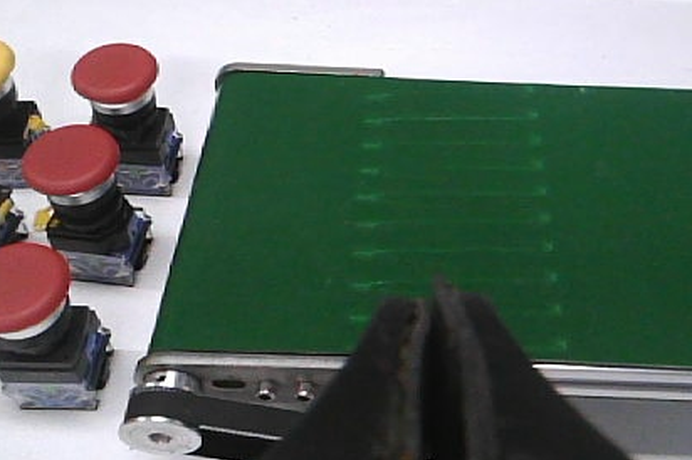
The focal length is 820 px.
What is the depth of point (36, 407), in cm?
34.5
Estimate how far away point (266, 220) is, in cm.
33.2
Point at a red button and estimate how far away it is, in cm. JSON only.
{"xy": [15, 286], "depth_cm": 29.9}
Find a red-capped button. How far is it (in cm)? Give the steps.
Position in the image: (113, 73)
Edge pixels: (73, 73), (157, 73)
Span in the image = 157 − 73 = 84 px
Actual span ≈ 3.7 cm
Depth = focal length × actual span ÷ span in the image = 820 × 3.7 ÷ 84 = 36.1 cm
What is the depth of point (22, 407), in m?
0.346
